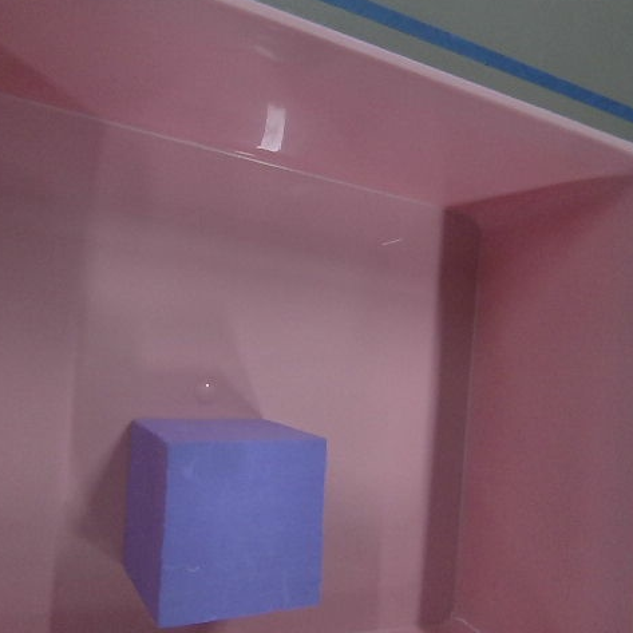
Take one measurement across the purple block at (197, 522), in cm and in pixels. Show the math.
Actual span ≈ 7.8 cm
Edge pixels: (127, 522), (321, 522)
Span in pixels = 321 - 127 = 194 px
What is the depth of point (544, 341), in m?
0.303
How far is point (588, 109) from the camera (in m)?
0.401
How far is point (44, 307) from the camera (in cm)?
24.8
